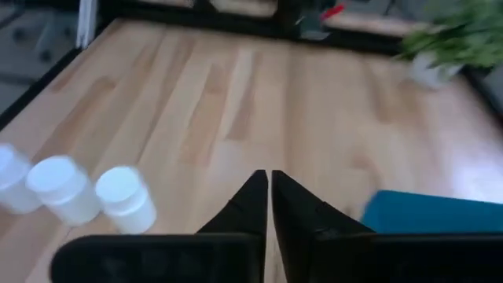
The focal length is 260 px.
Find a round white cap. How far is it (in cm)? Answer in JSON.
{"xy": [56, 178], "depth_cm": 22.0}
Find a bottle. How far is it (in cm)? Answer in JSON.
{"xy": [121, 187], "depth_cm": 21.9}
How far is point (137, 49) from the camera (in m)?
0.480
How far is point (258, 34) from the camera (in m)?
0.541
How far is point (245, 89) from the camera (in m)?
0.431
